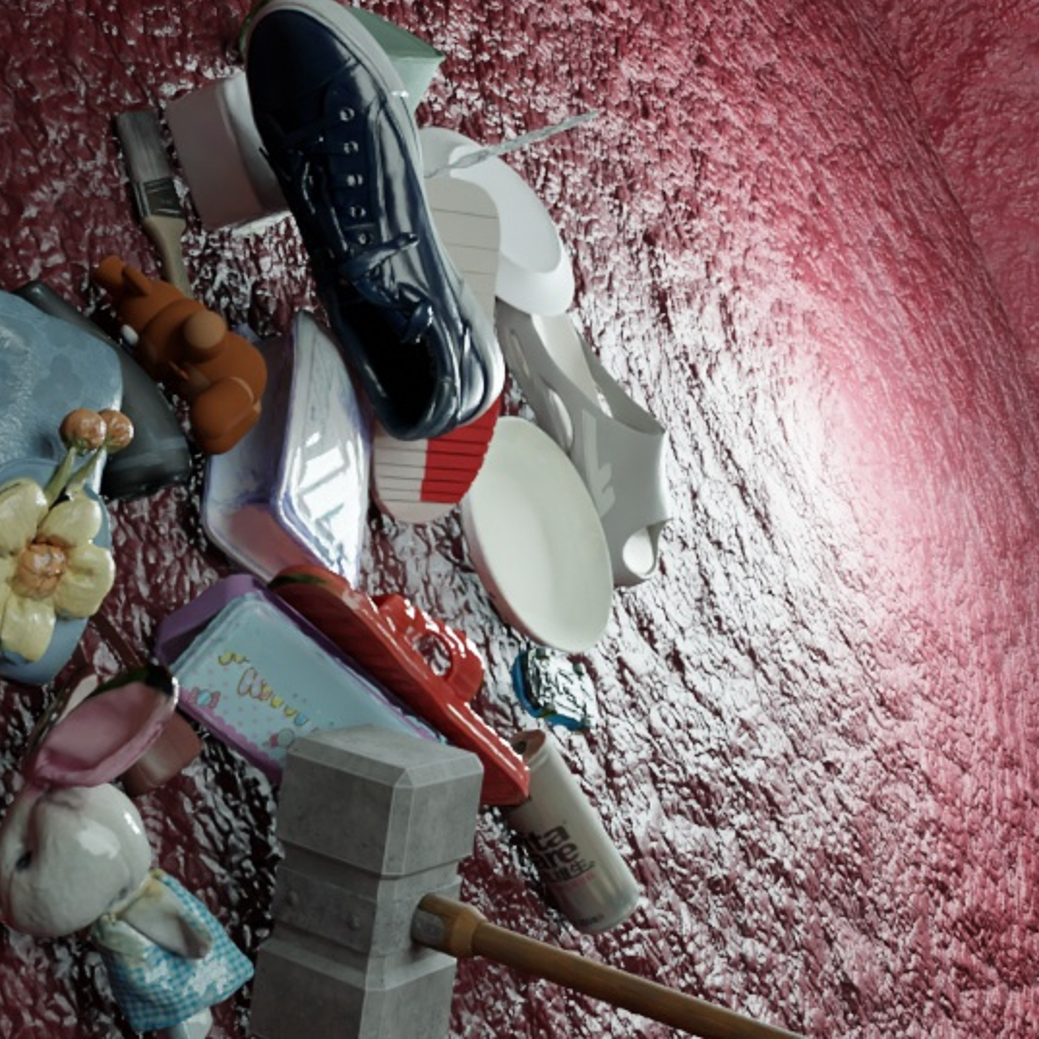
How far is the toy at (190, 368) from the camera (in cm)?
102.5
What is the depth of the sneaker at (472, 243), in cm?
123.6
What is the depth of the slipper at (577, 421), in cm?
143.8
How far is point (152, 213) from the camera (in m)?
1.113
